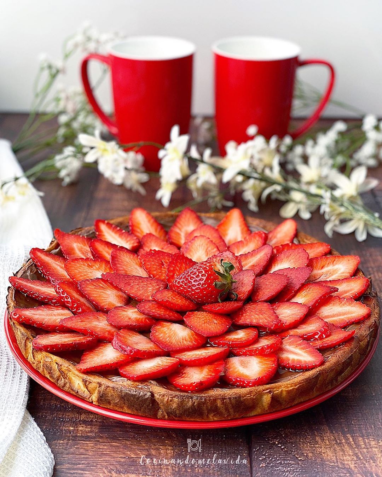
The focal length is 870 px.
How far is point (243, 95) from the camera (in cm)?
84.7
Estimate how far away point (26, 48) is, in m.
1.028
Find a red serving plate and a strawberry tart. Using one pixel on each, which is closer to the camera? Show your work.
Red serving plate: at (173, 422), depth ~ 52.4 cm
Strawberry tart: at (194, 314), depth ~ 58.1 cm
Depths: 52.4 < 58.1
Closer to the camera: red serving plate
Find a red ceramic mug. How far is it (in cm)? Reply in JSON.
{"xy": [146, 90], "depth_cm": 83.3}
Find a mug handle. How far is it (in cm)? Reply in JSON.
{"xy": [90, 95], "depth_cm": 86.6}
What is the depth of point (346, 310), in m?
0.589
